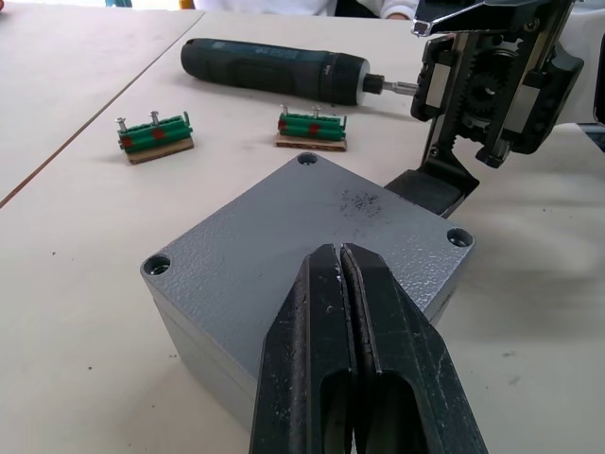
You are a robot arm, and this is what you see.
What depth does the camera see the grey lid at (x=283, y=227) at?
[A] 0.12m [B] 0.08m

A

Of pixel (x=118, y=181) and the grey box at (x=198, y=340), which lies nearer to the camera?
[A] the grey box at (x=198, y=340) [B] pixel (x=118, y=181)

A

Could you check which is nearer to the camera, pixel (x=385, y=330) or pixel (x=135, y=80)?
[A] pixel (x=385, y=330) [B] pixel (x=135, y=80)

A

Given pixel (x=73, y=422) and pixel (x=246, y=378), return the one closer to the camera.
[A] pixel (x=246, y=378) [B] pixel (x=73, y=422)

A

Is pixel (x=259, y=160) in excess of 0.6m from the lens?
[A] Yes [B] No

B

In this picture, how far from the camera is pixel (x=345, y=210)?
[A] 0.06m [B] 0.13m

B

